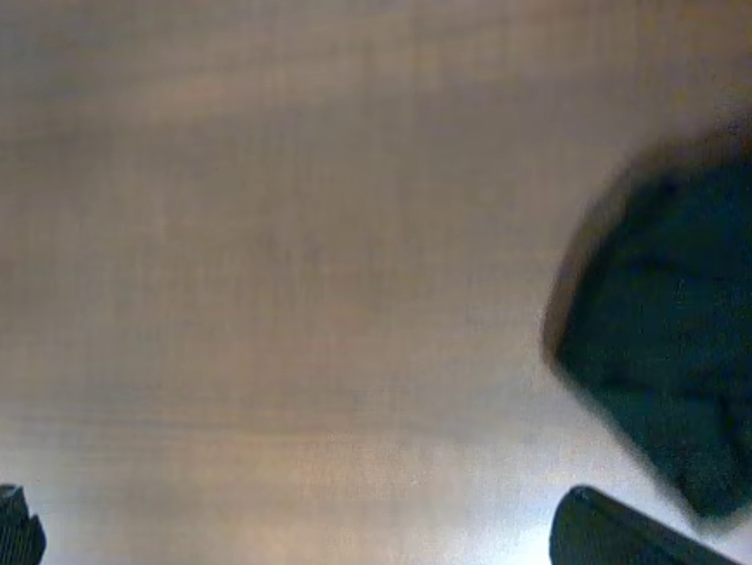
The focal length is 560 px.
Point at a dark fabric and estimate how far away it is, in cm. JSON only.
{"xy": [707, 338], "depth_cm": 35.4}
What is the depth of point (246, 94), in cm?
46.6
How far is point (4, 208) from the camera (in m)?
0.50
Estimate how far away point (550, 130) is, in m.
0.42
